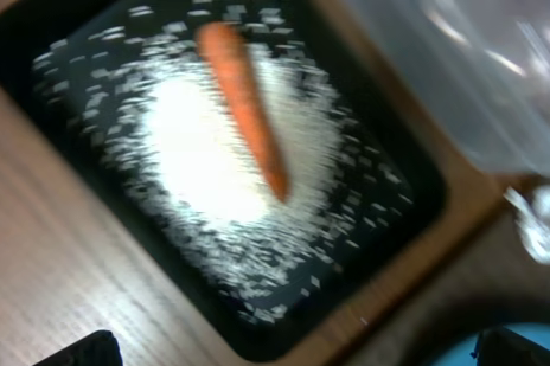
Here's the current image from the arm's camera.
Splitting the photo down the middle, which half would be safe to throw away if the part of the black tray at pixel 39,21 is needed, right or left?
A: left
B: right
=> B
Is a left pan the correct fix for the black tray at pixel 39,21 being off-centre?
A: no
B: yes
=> B
